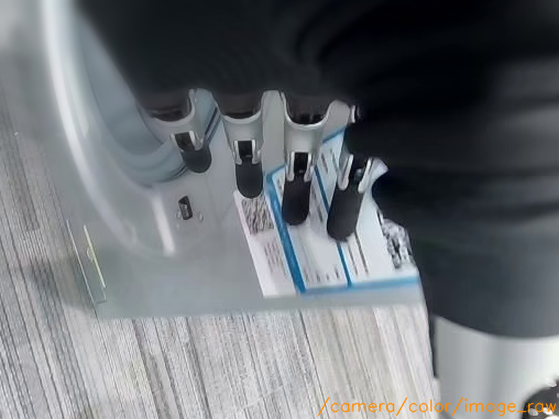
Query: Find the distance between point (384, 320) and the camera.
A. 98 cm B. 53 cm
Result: A
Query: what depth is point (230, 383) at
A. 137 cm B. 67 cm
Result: B
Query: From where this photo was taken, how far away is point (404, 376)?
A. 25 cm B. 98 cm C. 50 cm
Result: B
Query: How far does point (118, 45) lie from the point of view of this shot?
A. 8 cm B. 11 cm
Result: A
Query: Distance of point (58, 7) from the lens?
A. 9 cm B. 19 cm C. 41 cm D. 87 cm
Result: C
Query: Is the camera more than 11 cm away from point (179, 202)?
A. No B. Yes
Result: B
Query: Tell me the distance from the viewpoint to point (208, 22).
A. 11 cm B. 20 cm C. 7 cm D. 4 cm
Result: C
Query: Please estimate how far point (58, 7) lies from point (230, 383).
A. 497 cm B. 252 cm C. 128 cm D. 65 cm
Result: D
